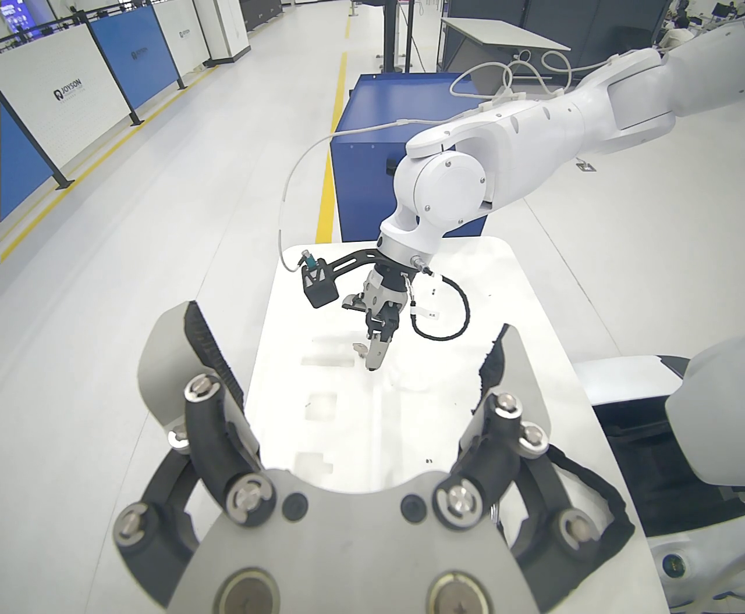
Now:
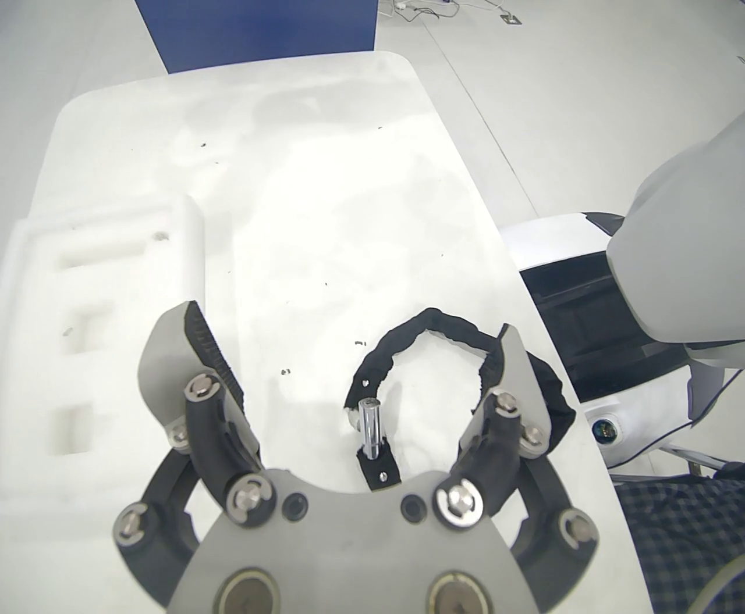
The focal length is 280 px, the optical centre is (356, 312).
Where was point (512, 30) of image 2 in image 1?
[589, 178]
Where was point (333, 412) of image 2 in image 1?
hidden
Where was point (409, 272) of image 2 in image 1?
hidden
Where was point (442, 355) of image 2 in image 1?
hidden
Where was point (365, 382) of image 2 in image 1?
hidden
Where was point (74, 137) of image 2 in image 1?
[288, 277]
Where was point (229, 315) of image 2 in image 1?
[388, 415]
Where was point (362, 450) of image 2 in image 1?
hidden
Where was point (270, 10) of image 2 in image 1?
hidden
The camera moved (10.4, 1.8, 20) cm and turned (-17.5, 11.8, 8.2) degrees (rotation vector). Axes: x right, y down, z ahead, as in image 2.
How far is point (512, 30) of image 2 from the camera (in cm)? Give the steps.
In image 1: (589, 178)
Lens distortion: too large to triangulate
Depth ≈ 166.8 cm
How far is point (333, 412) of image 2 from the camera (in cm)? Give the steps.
In image 1: hidden, so can't triangulate
Depth ≈ 26.6 cm
